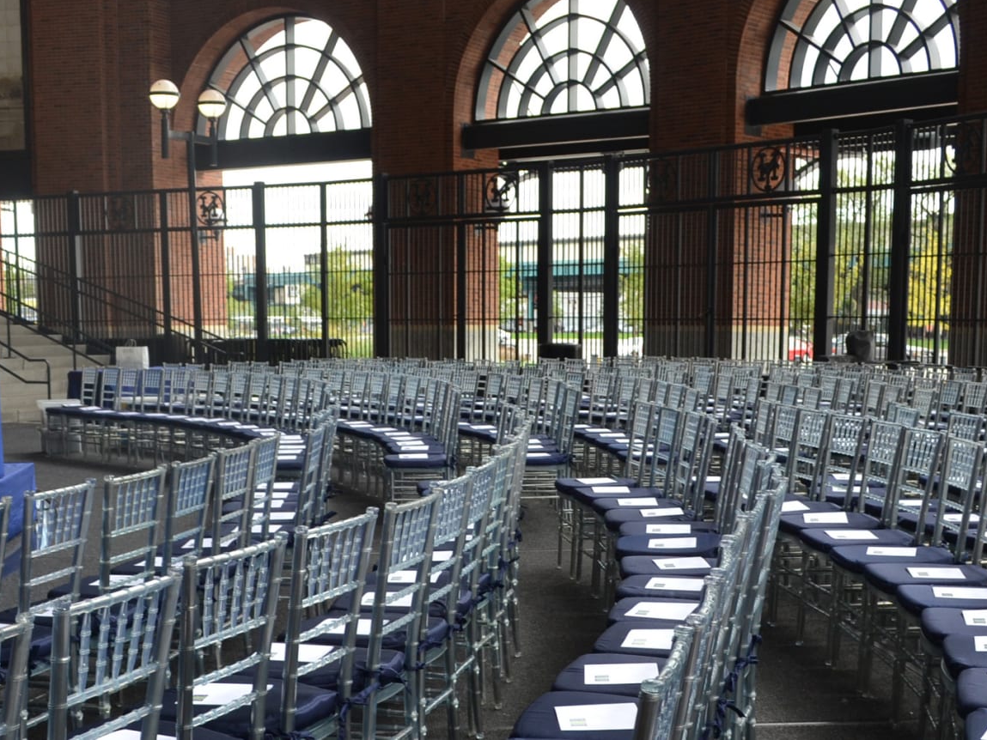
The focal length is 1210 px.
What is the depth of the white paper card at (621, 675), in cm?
374.0
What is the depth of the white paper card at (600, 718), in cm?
339.1
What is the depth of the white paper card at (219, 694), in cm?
350.2
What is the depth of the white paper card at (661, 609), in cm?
442.6
